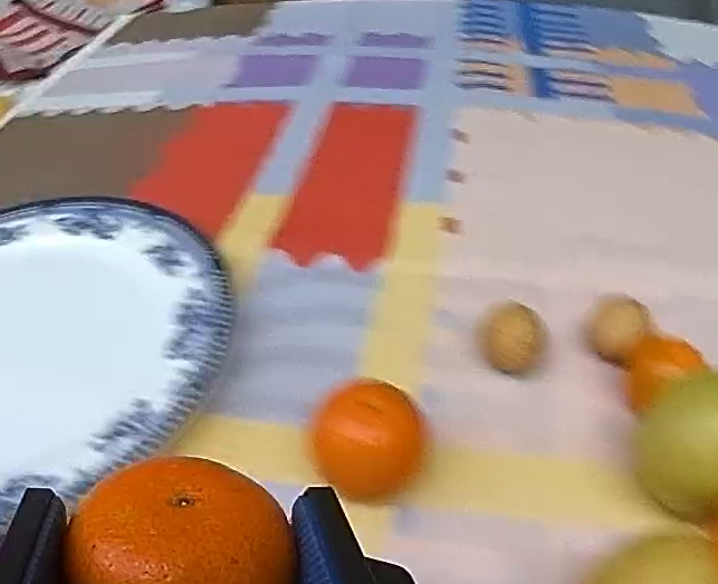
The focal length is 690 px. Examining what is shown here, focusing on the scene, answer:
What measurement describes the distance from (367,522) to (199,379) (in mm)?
85

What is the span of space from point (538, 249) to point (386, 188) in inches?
3.68

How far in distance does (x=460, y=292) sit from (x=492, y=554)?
0.13 m

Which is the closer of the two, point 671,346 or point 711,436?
point 711,436

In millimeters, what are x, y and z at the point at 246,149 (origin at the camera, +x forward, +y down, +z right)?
(423, -90, -69)

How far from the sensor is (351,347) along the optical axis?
28.7 centimetres

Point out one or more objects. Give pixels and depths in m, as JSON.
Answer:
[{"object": "plate", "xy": [11, 355], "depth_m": 0.282}]

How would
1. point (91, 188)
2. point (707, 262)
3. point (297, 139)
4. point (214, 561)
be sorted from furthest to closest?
point (297, 139) > point (91, 188) > point (707, 262) > point (214, 561)

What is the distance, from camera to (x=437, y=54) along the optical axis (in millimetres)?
533

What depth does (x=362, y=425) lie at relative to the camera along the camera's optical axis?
216 millimetres

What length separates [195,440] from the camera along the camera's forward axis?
25.1cm

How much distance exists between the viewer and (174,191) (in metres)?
0.39

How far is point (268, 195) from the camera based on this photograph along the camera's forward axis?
0.38m

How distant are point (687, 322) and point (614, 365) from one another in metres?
0.05

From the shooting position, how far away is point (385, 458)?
21.4 centimetres

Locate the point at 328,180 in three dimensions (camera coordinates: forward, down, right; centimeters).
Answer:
(38.9, -6.3, -1.6)

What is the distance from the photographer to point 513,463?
0.790 ft

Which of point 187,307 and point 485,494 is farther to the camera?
point 187,307
